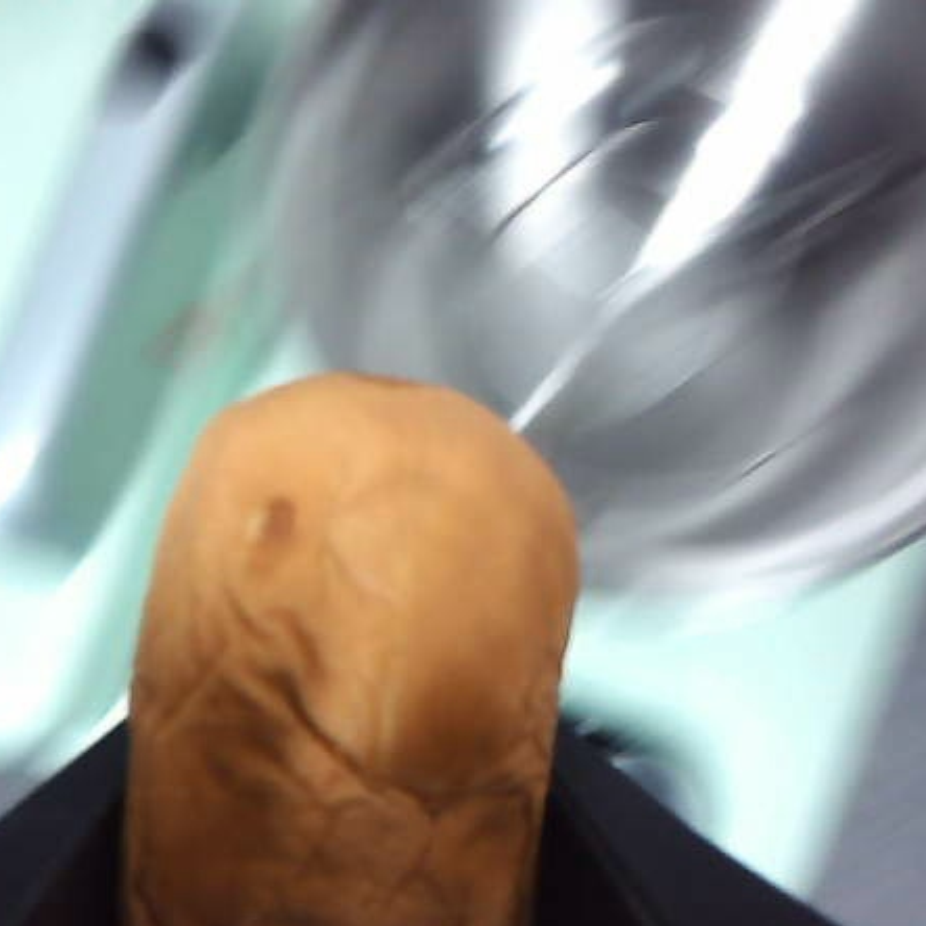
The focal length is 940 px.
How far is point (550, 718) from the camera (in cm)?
9.3
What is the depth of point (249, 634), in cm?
8.9
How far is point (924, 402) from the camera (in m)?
0.176
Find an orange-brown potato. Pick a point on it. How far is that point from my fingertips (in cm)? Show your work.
Where the fingertips would meet: pixel (331, 725), depth ≈ 12.3 cm
Orange-brown potato: pixel (364, 584), depth ≈ 8.7 cm
Ahead = object depth - fingertip depth = 8.7 - 12.3 = -3.6 cm
Right of the fingertips ≈ 0.3 cm
Down from the fingertips ≈ -2.2 cm
Total distance = √(ahead² + right² + down²) = √((-3.6)² + 0.3² + (-2.2)²) = 4.2 cm
